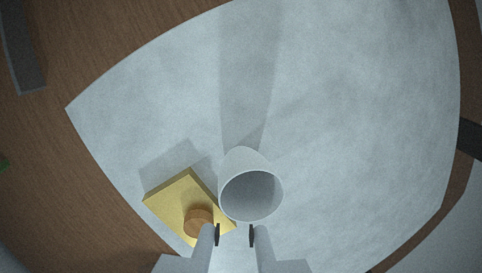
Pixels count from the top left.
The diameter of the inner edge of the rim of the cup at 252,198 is 61 mm.
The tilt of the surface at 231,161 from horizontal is 85°.
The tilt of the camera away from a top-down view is 22°.
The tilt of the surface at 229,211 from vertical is 1°.
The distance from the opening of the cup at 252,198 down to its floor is 78 mm.
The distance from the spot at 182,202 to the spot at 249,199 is 91 mm.
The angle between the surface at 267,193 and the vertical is 4°.
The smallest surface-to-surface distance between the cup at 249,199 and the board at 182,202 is 33 mm.
